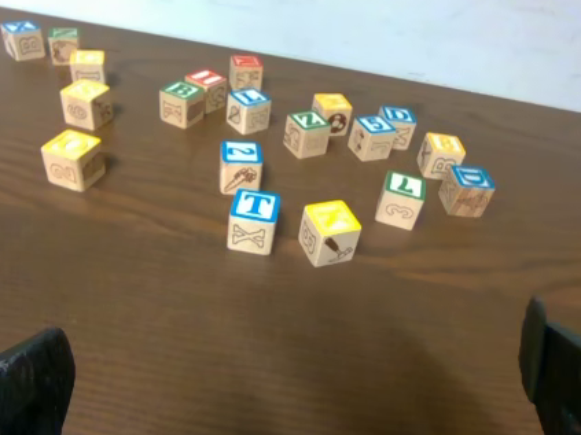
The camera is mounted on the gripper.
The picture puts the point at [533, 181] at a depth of 16 inches.
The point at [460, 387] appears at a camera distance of 10 inches.
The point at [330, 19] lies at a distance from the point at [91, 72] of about 11 inches.
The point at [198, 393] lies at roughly 9 inches from the camera.
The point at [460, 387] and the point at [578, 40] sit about 18 inches from each other.
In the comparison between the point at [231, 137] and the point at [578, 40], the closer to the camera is the point at [231, 137].
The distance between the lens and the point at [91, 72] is 17 inches.
